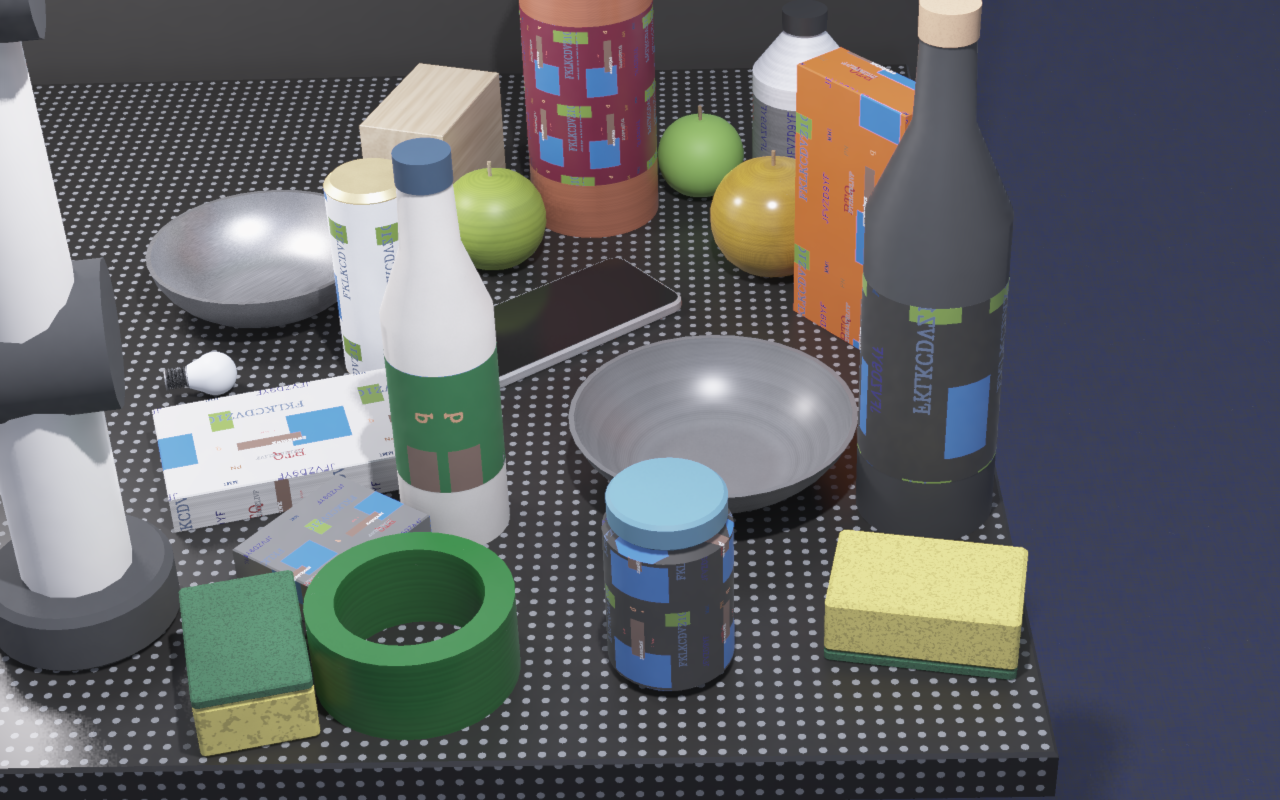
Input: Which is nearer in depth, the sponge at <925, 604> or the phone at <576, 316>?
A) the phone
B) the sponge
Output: B) the sponge
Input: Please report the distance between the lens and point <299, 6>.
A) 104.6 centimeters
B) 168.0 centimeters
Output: B) 168.0 centimeters
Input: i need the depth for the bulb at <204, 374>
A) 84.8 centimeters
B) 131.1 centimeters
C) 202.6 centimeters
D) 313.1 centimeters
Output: B) 131.1 centimeters
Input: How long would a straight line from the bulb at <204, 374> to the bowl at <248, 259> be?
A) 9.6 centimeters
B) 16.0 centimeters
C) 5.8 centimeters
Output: B) 16.0 centimeters
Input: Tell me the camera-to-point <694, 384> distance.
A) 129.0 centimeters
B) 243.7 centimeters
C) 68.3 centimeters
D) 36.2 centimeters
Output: A) 129.0 centimeters
